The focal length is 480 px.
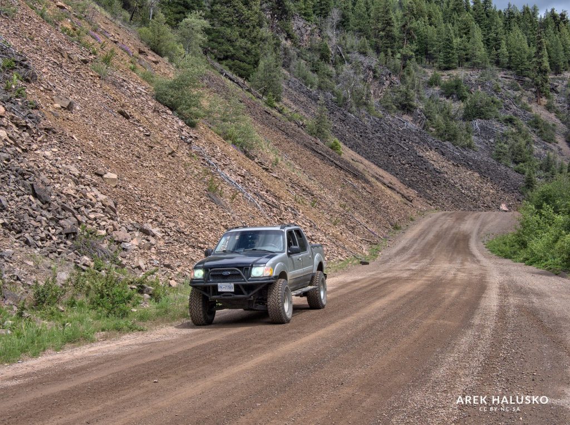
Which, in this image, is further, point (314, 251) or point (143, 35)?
point (143, 35)

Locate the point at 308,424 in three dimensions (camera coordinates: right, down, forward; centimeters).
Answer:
(22, 196, 445)

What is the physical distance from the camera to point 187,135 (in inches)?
920

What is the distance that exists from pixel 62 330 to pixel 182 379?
12.7 ft

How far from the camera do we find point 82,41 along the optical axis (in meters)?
23.4

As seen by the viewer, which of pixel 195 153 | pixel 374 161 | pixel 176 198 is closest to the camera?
pixel 176 198

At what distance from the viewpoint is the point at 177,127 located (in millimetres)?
23344

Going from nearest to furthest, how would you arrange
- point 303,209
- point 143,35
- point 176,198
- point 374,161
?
1. point 176,198
2. point 303,209
3. point 143,35
4. point 374,161

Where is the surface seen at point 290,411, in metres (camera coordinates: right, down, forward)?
(0.06, 1.98, 4.79)

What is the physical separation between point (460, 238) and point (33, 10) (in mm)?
32975

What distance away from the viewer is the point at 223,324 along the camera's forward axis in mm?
10188

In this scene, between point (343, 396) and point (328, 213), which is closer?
point (343, 396)

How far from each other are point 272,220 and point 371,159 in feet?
121

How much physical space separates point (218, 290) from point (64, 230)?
5.06m

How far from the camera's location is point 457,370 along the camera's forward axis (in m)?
6.06

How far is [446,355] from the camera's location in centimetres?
679

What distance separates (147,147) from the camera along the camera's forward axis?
64.0 feet

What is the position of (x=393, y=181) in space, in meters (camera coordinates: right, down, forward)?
(12.13, -3.46, 54.19)

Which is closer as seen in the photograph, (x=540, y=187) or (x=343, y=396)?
(x=343, y=396)

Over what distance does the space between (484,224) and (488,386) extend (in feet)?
144

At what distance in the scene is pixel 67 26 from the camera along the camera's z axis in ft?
79.0

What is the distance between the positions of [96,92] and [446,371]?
1874 centimetres

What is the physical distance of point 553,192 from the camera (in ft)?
116
